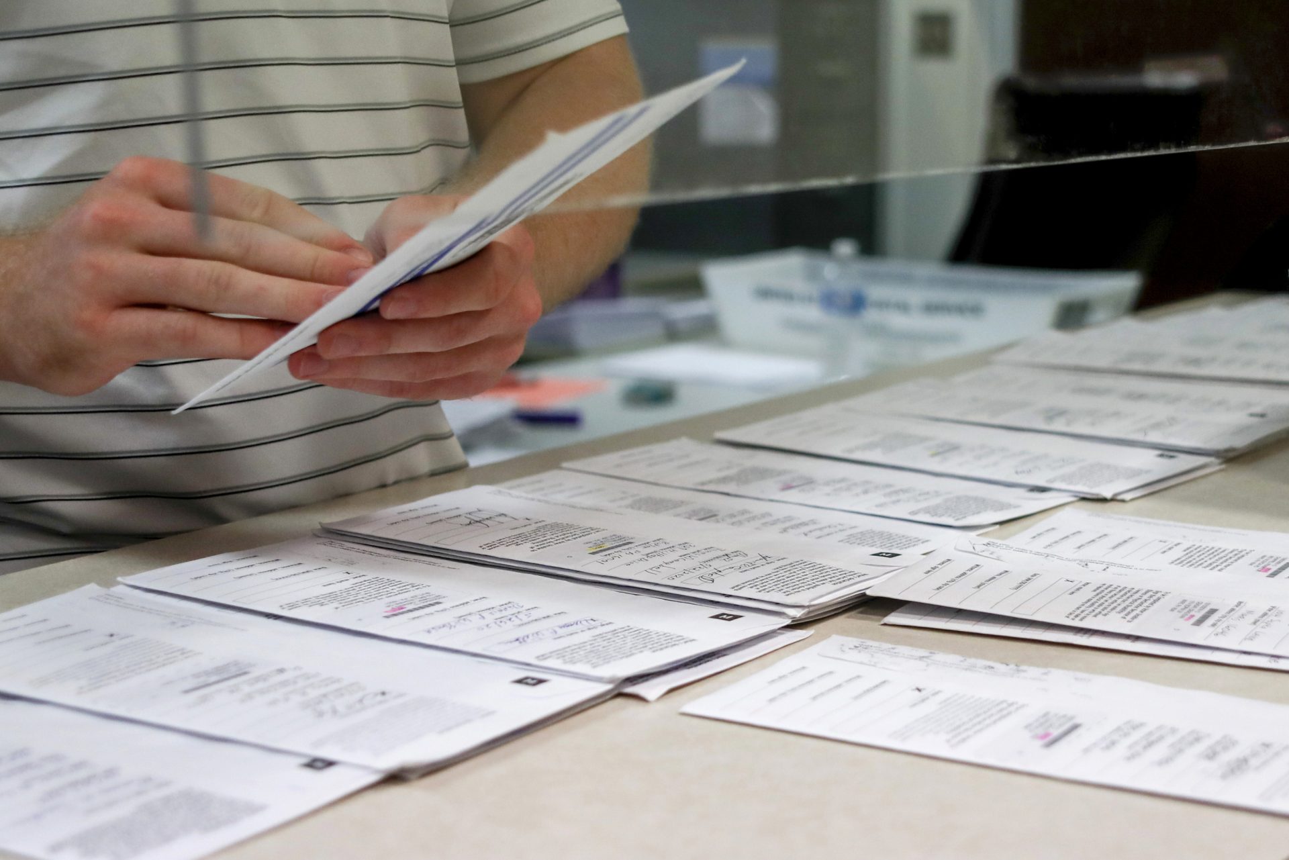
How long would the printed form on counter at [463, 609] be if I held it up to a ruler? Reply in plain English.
Somewhere around 22 centimeters.
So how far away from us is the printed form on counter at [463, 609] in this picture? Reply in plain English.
That's 67 centimeters.
